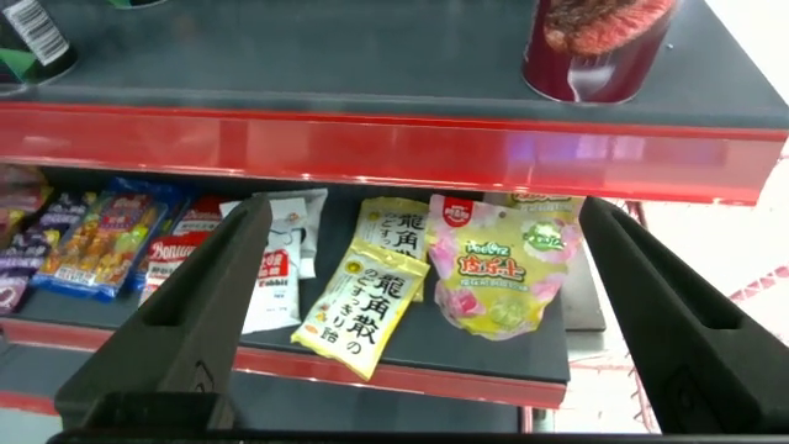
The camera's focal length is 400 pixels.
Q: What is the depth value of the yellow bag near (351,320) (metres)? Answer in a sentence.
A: The range from the camera to the yellow bag near (351,320) is 0.568 metres.
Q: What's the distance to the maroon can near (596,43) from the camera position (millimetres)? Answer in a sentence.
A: In this image, the depth of the maroon can near (596,43) is roughly 189 millimetres.
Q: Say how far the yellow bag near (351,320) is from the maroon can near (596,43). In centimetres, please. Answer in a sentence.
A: Measured point to point, the yellow bag near (351,320) and the maroon can near (596,43) are 46.6 centimetres apart.
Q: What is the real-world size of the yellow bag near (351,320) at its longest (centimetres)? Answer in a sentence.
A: From one end to the other, the yellow bag near (351,320) is roughly 18.5 centimetres.
